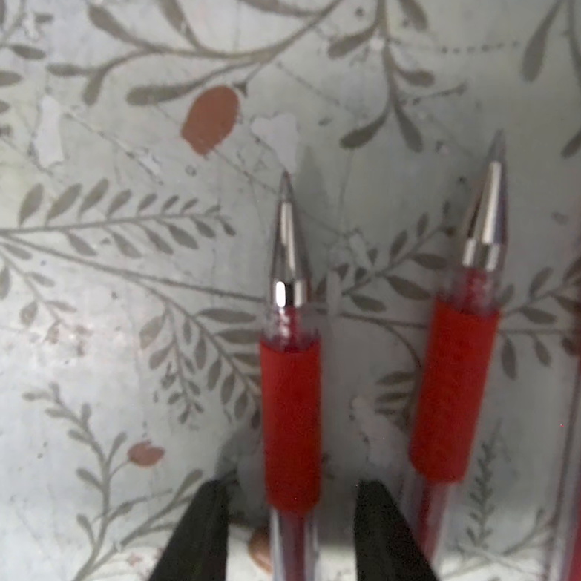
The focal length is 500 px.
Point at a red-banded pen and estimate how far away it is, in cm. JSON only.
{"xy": [466, 306], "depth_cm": 8.1}
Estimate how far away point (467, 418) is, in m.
0.084
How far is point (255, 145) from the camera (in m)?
0.081
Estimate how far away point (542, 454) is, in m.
0.096
